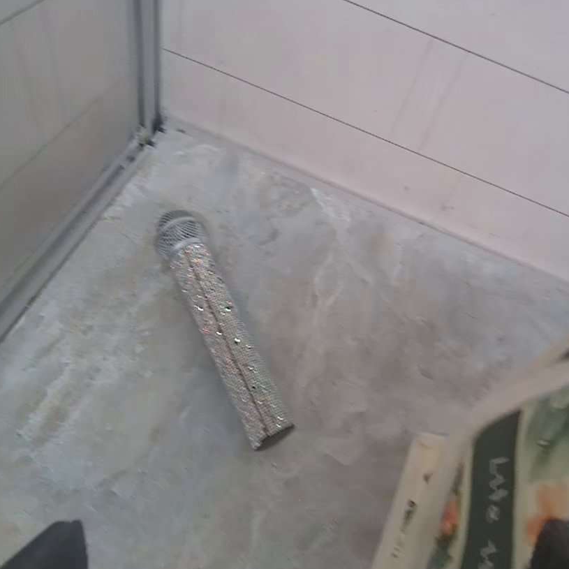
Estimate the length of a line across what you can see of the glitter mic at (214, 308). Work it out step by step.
Physical span: about 21.3 cm
Edges: (168, 212), (277, 439)
Apparent span = sqrt((277 - 168)^2 + (439 - 212)^2) = 252 px
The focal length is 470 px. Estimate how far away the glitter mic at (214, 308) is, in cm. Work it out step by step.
Distance from the camera = focal length * physical span / apparent span = 470 * 21.3 / 252 = 39.7 cm
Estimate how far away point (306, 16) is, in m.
0.477
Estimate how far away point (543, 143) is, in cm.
50.1
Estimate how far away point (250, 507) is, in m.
0.353
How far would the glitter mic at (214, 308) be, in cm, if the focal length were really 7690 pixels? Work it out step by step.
Distance from the camera = focal length * physical span / apparent span = 7690 * 21.3 / 252 = 650.0 cm
